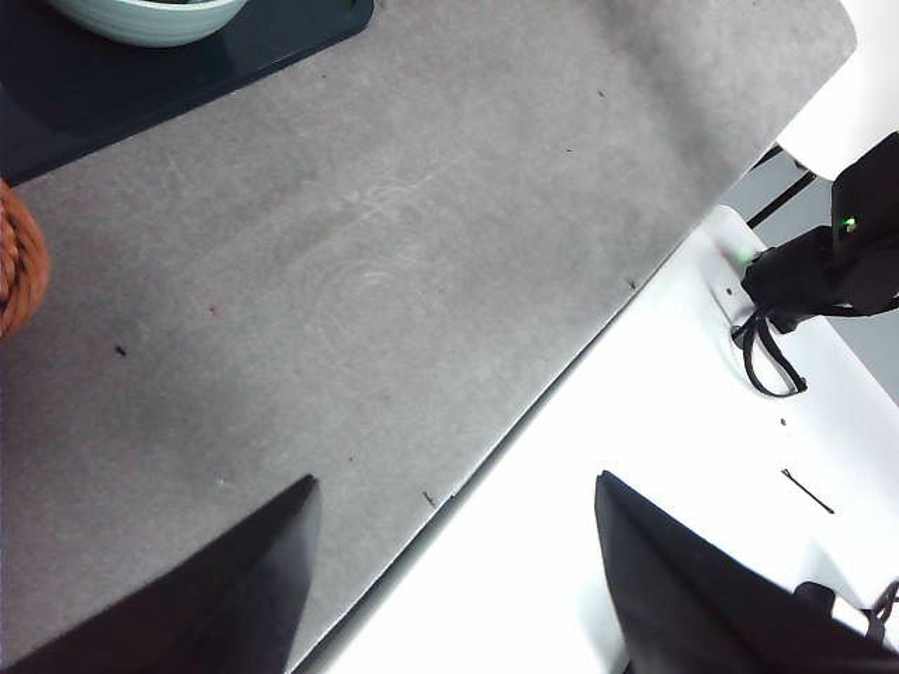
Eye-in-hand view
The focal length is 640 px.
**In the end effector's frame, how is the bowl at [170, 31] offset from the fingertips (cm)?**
left by 14.0 centimetres, then up by 10.1 centimetres, then forward by 23.5 centimetres

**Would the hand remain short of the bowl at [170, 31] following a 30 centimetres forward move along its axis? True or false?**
false

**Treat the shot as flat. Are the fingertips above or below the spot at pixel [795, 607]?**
above

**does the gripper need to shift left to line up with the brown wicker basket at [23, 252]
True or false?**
true

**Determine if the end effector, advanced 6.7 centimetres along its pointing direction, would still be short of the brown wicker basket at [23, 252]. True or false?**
true

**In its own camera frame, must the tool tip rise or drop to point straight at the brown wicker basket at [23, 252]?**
up

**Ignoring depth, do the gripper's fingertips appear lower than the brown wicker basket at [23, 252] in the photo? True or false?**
true

